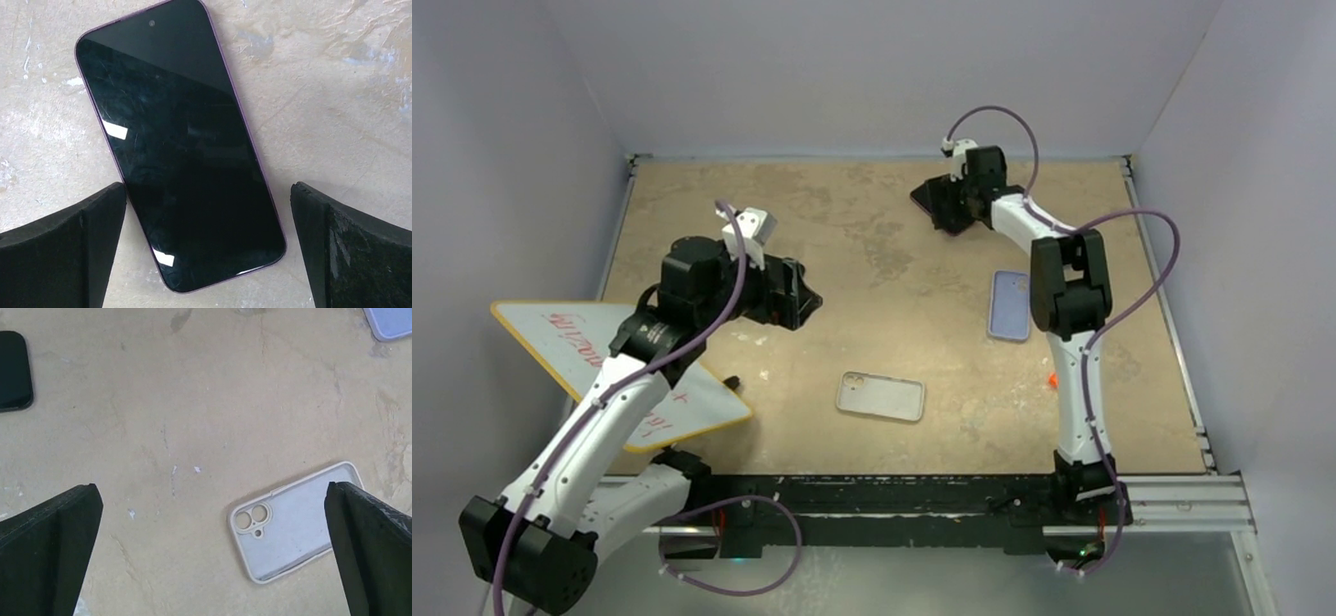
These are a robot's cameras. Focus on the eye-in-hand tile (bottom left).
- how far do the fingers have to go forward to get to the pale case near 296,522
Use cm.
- 11 cm
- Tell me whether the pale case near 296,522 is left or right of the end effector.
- Right
